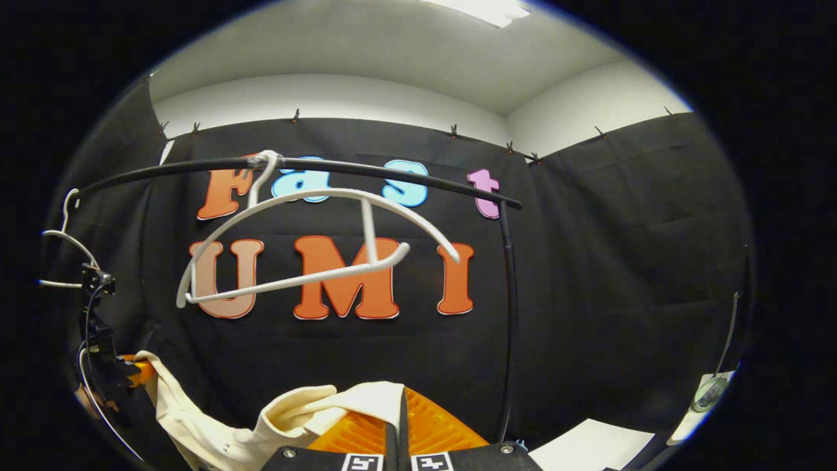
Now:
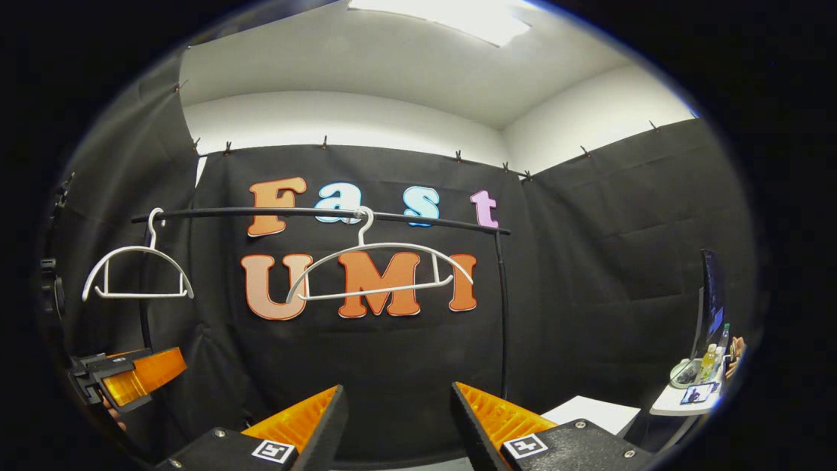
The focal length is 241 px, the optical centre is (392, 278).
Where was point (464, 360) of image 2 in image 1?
[456, 374]
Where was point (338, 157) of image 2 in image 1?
[310, 130]
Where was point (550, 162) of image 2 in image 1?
[561, 144]
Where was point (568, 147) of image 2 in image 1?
[581, 130]
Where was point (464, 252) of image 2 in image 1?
[459, 241]
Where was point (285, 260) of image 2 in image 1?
[234, 246]
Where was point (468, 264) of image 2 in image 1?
[464, 256]
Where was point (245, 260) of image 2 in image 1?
[193, 247]
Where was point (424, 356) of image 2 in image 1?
[403, 370]
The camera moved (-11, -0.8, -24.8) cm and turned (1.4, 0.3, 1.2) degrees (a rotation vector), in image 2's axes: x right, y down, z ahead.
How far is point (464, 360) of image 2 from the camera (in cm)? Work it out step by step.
Match in image 1: (456, 374)
Lens distortion: too large to triangulate
Depth by eye ≈ 116.5 cm
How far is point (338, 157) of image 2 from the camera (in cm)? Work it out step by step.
Match in image 1: (310, 130)
Lens distortion: too large to triangulate
Depth by eye ≈ 114.5 cm
